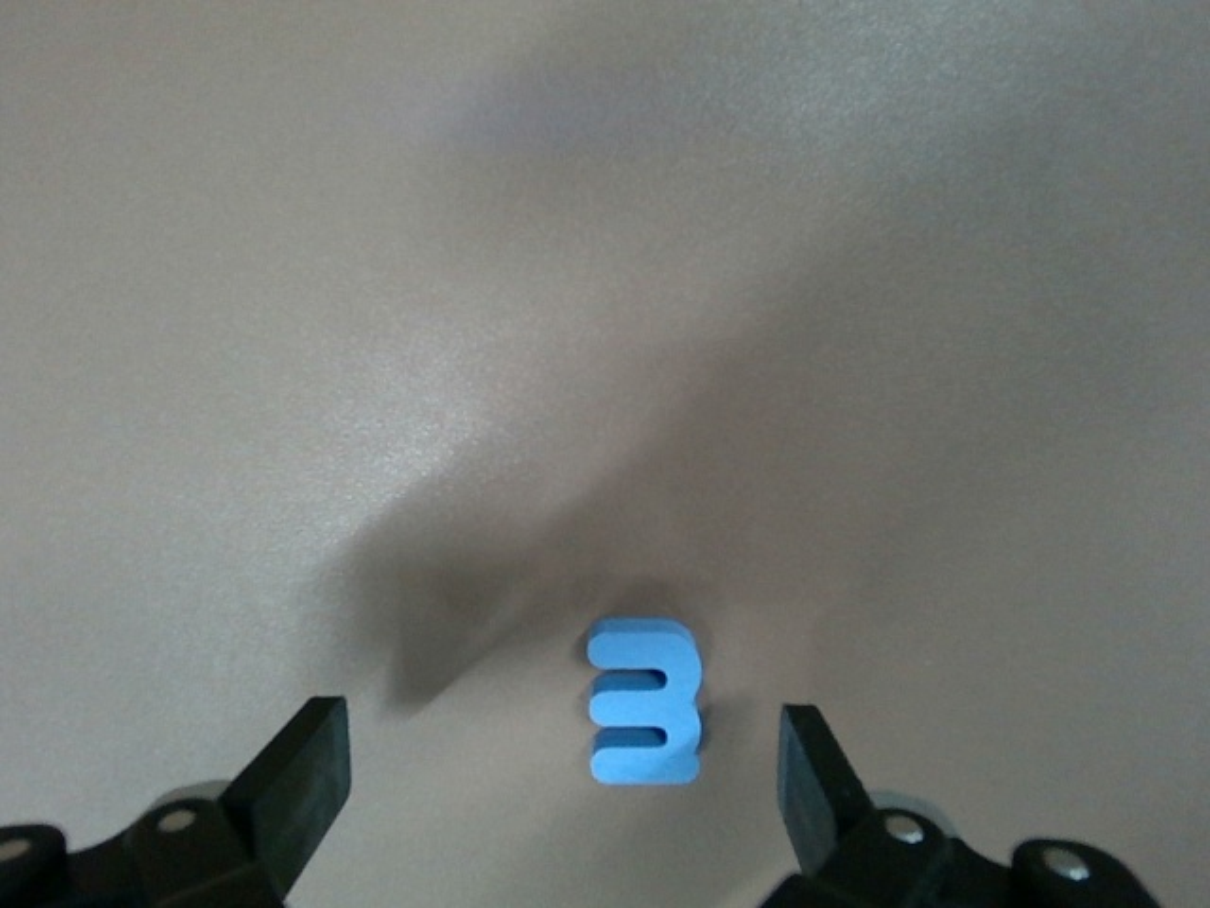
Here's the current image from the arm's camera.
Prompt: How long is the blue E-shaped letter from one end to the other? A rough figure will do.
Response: 4cm or so.

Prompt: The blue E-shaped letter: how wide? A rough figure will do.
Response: Just about 2cm.

